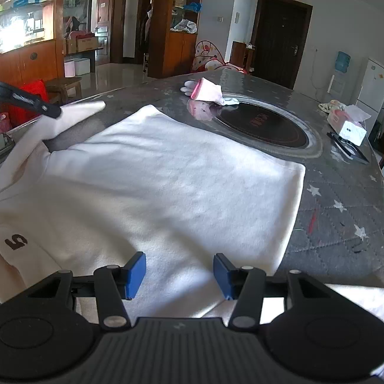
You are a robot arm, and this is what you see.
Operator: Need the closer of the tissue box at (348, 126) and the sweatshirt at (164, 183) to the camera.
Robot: Of the two, the tissue box at (348, 126) and the sweatshirt at (164, 183), the one nearest the camera is the sweatshirt.
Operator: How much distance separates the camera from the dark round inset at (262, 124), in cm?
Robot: The dark round inset at (262, 124) has a depth from the camera of 44.2 cm.
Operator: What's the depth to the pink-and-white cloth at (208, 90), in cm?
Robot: The pink-and-white cloth at (208, 90) appears at a camera distance of 46.4 cm.
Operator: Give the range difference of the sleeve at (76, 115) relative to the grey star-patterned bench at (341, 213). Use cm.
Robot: Along the optical axis, the sleeve at (76, 115) lies beyond the grey star-patterned bench at (341, 213) by 4.8 cm.
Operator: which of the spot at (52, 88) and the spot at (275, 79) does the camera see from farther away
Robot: Of the spot at (52, 88) and the spot at (275, 79), the one sitting further away is the spot at (275, 79).
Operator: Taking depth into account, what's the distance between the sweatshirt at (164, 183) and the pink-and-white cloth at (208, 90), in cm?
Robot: From the sweatshirt at (164, 183) to the pink-and-white cloth at (208, 90) it is 32.8 cm.
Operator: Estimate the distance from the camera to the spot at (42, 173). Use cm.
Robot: The distance between the lens and the spot at (42, 173) is 21.4 cm.
